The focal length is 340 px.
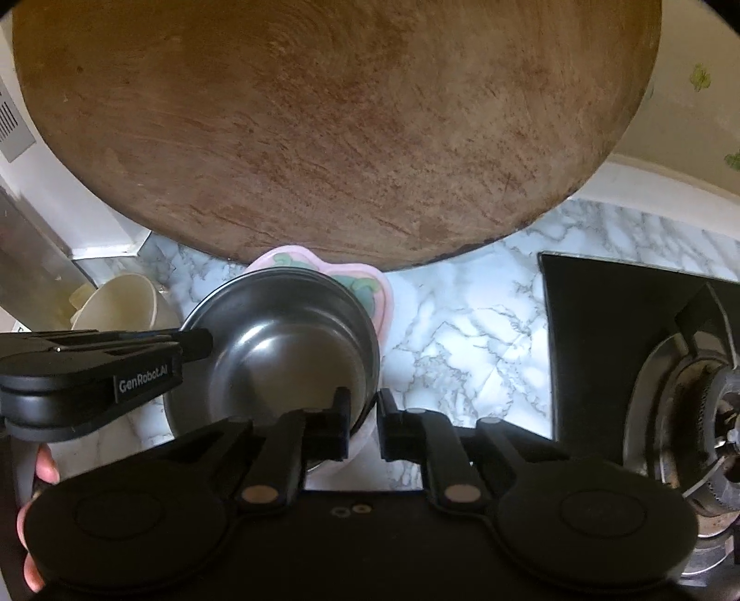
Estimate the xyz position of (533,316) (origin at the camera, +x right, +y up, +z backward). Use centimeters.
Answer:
(13.0, -0.2, -24.1)

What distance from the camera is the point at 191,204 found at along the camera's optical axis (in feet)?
0.71

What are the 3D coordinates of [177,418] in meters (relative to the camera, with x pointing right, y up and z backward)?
(-0.098, -0.056, -0.159)

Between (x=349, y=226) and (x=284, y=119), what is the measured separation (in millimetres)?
91

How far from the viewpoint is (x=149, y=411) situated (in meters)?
0.24

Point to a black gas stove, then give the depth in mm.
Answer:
[648,360], 194 mm

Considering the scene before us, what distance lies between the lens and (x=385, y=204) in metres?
0.21

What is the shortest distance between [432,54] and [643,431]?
10.25 inches

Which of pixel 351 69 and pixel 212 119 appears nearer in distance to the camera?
pixel 351 69

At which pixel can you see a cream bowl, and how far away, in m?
(120,300), 0.255 m

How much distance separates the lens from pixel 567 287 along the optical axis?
0.24 meters

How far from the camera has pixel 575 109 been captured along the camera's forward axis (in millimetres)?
126

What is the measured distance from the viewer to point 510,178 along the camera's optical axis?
0.18 metres

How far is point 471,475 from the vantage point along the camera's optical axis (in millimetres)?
63

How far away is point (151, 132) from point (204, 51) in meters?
0.07

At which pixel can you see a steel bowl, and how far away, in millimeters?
(286,351), 195 millimeters

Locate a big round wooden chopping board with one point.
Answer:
[333,129]

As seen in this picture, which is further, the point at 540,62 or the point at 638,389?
the point at 638,389

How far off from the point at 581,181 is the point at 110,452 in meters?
0.41

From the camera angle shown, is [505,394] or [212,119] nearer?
[212,119]

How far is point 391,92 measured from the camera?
13.9 centimetres
